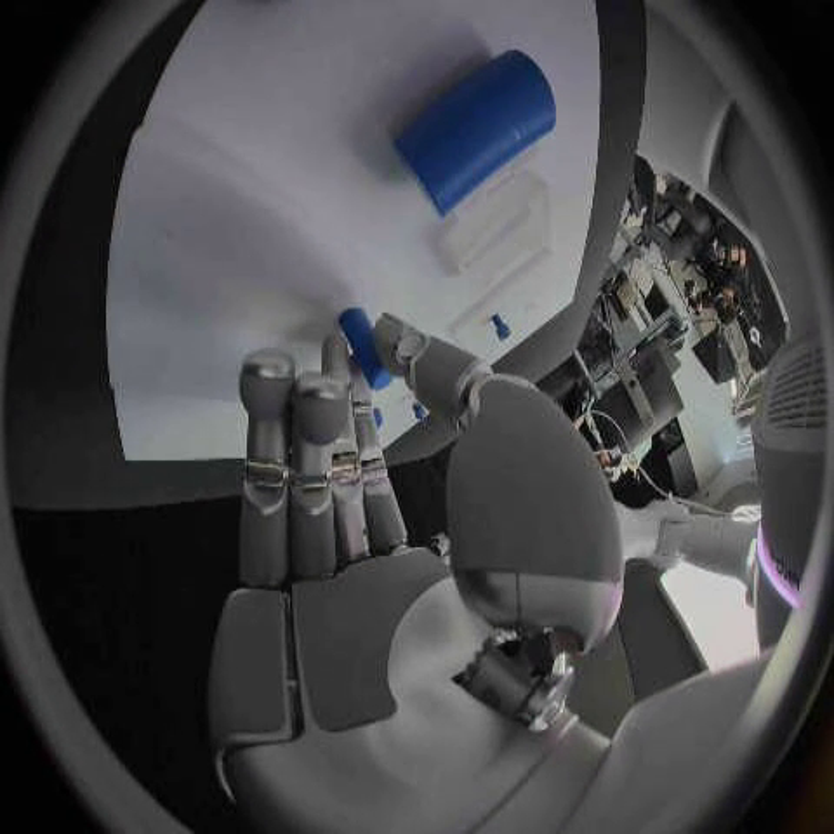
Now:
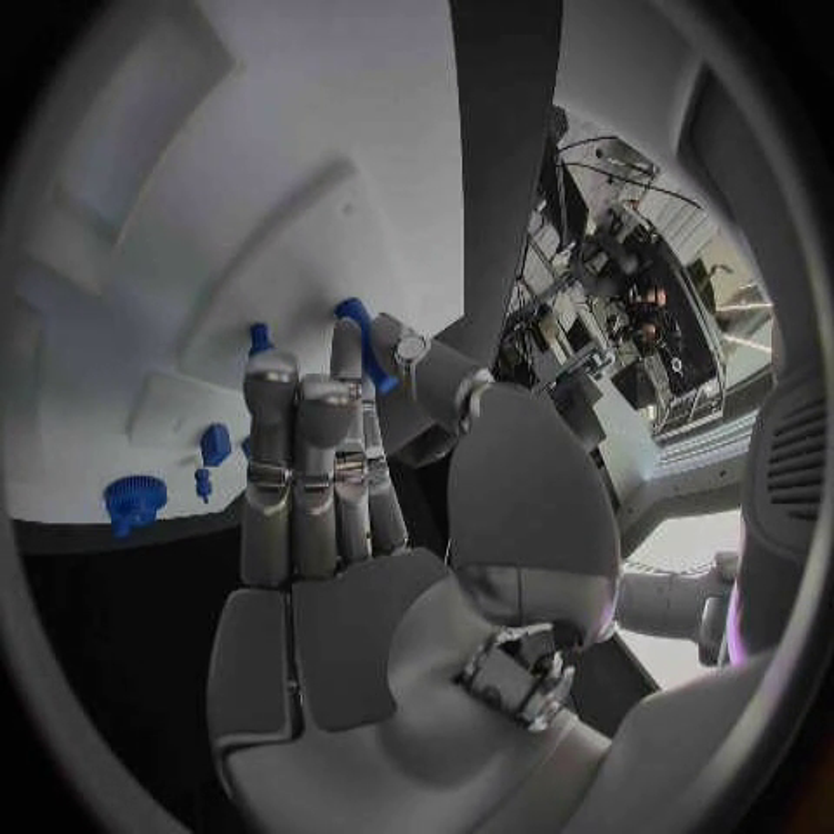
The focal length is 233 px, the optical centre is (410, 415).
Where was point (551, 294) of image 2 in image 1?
[626, 261]
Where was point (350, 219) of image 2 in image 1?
[542, 264]
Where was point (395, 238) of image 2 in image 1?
[554, 269]
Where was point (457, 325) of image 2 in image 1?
[567, 307]
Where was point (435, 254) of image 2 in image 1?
[567, 272]
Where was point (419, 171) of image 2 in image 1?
[570, 240]
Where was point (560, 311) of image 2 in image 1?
[637, 278]
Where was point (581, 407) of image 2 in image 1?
[662, 375]
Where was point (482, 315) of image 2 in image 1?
[582, 298]
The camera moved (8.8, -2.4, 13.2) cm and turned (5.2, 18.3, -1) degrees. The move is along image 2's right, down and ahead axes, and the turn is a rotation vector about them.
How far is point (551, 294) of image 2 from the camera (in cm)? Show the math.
In image 1: (626, 261)
Lens distortion: too large to triangulate
Depth by eye ≈ 106.8 cm
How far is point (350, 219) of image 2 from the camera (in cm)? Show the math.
In image 1: (542, 264)
Lens distortion: too large to triangulate
Depth by eye ≈ 8.8 cm
